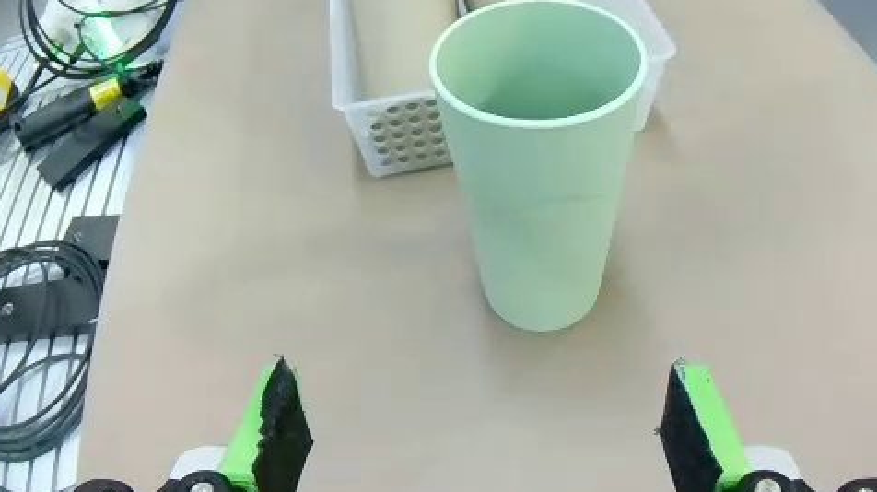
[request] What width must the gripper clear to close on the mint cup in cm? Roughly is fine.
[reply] Maybe 7 centimetres.
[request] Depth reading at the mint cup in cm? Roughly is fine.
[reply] The depth is 31 centimetres.
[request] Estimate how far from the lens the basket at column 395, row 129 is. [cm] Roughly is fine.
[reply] 41 centimetres or so.
